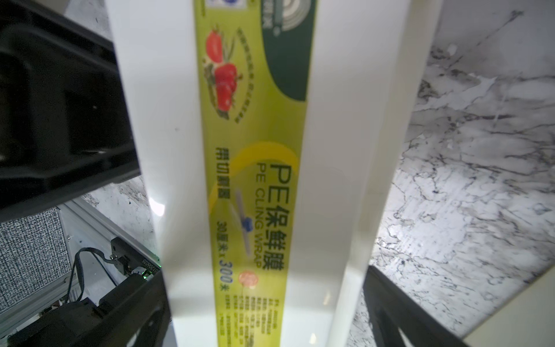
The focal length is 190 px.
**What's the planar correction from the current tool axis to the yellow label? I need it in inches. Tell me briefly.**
Shift 0.2 inches left and 3.7 inches up.

